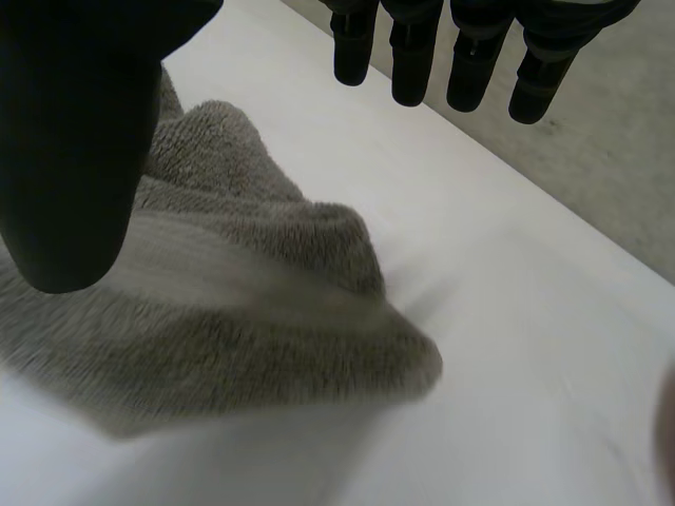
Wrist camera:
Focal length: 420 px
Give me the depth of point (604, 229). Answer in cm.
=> About 56.6 centimetres.
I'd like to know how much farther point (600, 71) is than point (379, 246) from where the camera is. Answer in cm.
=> About 20.7 centimetres.
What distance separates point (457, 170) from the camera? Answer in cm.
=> About 49.5 centimetres.
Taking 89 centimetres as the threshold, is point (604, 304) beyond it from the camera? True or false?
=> False.
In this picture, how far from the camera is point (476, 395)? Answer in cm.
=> About 24.2 centimetres.
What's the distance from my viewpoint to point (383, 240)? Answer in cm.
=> About 31.8 centimetres.
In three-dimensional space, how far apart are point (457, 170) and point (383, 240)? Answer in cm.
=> About 22.6 centimetres.
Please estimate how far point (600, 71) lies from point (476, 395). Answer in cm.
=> About 48.5 centimetres.
